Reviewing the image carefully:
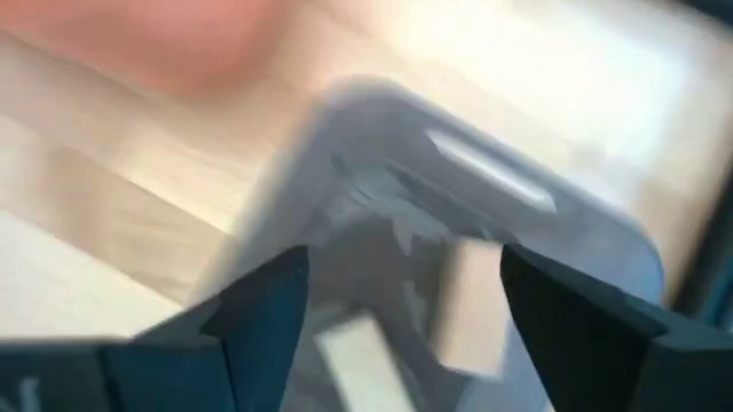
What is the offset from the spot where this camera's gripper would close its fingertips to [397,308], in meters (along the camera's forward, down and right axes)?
(0.095, 0.040, 0.008)

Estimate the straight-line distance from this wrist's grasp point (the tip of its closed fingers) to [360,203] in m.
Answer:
0.103

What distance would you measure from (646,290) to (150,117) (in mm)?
298

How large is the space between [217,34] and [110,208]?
11.4 centimetres

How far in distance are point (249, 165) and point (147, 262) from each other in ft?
0.255

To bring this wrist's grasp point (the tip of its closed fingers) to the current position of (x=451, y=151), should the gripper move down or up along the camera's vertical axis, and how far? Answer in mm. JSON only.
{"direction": "up", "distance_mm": 48}

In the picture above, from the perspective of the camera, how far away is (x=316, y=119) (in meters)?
0.214

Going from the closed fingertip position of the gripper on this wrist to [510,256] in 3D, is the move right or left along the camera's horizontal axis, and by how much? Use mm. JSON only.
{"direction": "right", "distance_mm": 28}

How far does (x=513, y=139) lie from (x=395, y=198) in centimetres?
7.7

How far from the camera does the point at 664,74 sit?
0.216m

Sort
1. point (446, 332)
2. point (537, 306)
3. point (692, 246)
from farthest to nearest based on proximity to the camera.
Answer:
point (692, 246), point (446, 332), point (537, 306)

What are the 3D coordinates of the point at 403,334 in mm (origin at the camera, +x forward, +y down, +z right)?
(203, 72, 21)

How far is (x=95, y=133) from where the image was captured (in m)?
0.211

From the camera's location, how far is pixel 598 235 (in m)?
0.209

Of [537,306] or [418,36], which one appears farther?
[418,36]

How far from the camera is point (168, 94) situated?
21.4cm

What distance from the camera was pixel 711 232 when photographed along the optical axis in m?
0.196

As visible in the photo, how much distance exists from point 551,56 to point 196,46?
20.6 cm

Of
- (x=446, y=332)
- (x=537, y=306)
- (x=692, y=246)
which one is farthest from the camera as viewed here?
(x=692, y=246)

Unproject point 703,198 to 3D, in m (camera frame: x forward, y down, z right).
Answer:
(0.210, -0.002, 0.194)

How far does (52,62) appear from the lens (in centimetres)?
21.4

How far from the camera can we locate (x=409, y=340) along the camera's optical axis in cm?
20.2

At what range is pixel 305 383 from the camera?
0.199 meters

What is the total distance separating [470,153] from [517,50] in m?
0.069

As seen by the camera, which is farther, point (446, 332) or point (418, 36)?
point (418, 36)

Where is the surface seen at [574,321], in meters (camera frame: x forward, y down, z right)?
(0.070, 0.022, 0.040)
